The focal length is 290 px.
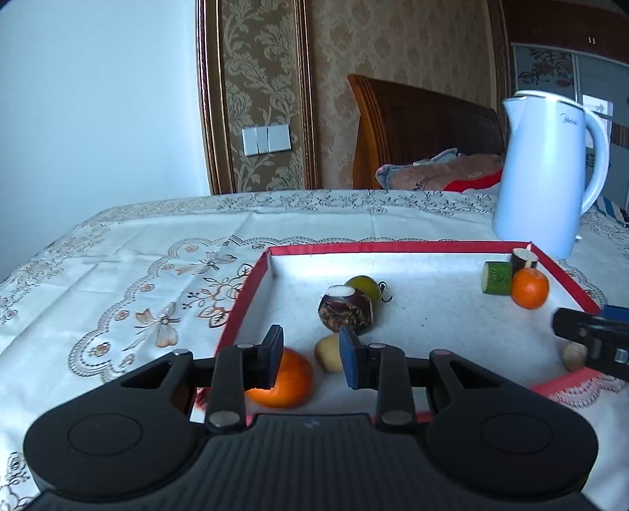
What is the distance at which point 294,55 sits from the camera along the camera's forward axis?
873 mm

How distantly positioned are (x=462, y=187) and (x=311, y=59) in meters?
0.76

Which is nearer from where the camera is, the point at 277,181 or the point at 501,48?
the point at 277,181

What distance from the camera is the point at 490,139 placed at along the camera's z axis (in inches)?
73.68

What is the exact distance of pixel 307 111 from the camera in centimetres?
99.0

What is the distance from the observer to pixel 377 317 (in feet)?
0.83

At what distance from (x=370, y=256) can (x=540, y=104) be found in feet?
1.07

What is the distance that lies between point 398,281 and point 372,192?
355mm

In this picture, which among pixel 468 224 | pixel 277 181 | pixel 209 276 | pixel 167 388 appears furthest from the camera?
pixel 277 181

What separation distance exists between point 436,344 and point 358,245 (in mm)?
135

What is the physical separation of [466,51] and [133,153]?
2287 mm

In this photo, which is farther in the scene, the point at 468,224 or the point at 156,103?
the point at 156,103

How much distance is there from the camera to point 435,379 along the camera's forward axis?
0.266 feet

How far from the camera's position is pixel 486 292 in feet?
0.84

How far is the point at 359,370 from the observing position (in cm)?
10.4

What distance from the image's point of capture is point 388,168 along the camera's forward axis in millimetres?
1153

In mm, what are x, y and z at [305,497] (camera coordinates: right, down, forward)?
(-1, 40, 38)

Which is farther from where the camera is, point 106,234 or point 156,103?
point 156,103

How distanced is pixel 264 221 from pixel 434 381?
423mm

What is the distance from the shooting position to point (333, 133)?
1.16 m

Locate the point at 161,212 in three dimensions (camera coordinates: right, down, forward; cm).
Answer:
(-32.6, -10.8, 57.9)

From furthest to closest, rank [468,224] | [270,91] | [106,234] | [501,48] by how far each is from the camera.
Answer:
[501,48]
[270,91]
[106,234]
[468,224]

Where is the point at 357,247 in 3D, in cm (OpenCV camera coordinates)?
(4.9, -1.5, 30.6)
